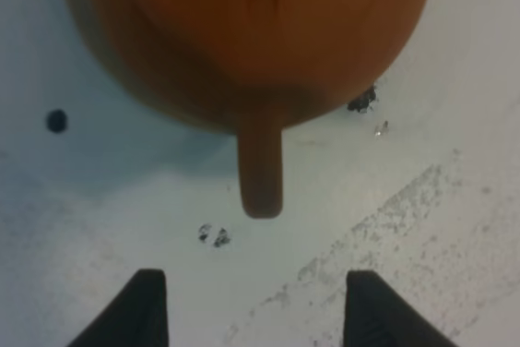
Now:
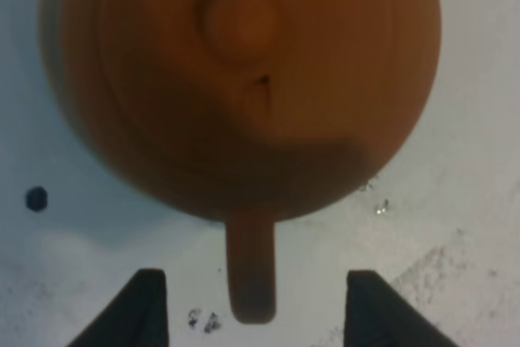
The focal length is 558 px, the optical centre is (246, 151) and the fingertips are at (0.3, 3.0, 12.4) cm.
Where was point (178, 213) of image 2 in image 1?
[189, 130]
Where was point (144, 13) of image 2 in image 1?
out of view
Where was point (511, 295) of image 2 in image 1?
[504, 211]
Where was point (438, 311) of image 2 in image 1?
[434, 226]
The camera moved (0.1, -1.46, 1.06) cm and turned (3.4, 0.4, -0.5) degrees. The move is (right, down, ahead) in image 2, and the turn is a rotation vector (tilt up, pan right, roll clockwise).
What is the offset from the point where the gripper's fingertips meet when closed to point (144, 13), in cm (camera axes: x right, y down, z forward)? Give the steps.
In image 1: out of view, so can't triangulate
Depth ≈ 10.4 cm
Right of the camera = (x − centre x) × depth ÷ focal length = (144 − 246) × 10.4 ÷ 558 = -1.9 cm
Down from the camera = (y − centre y) × depth ÷ focal length = (13 − 151) × 10.4 ÷ 558 = -2.6 cm
Offset = (right, down, depth) − fingertips = (-1.9, -2.6, 10.4) − (0.3, 3.0, 12.4) = (-2.2, -5.6, -2.0) cm
Between the fingers? no
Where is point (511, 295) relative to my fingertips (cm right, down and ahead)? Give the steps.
In image 1: (504, 211)
Lens distortion: small
Corrected for the turn = (504, 211) rotated by (-3.4, -0.4, 0.5) degrees = (501, 247)
Shift in y = 247 − 295 = -48 px
Pixels from centre = 247 − 151 = 96 px
Depth = (focal length × move down − pixels from centre × move ahead) ÷ shift = (558 × (-1.46) − 96 × 1.06) ÷ (-48) = (-814.68 − 101.76) ÷ (-48) = -916.44 ÷ (-48) = 19.1 cm
Right of the camera ≈ 8.9 cm
Down from the camera ≈ 4.9 cm
Offset = (right, down, depth) − fingertips = (8.9, 4.9, 19.1) − (0.3, 3.0, 12.4) = (8.6, 1.9, 6.7) cm
Between the fingers? no
